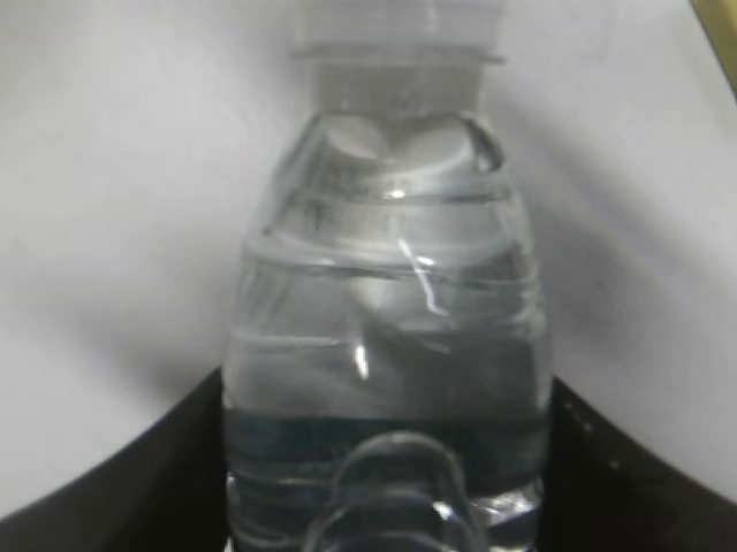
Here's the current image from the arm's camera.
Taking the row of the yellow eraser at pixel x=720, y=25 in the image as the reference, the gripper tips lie below it.
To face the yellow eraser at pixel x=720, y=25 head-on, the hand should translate 6.4 cm right and 7.8 cm up.
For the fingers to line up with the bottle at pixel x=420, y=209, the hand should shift 0.8 cm right.
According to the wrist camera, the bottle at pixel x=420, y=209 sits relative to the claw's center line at 4.2 cm up.
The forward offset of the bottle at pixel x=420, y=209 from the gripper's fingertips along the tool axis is 1.4 cm.
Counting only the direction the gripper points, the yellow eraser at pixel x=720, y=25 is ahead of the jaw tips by 1.8 cm.
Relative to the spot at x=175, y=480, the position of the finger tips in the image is higher.
